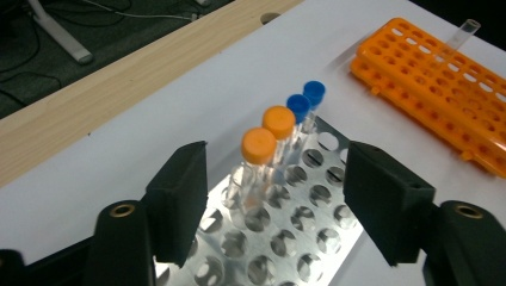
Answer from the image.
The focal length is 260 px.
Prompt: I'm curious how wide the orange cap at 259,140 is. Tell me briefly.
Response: 0.020 m or so.

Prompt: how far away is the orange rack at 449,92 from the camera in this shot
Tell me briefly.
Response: About 0.319 m.

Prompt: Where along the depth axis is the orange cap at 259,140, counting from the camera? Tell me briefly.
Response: Estimated at 0.154 m.

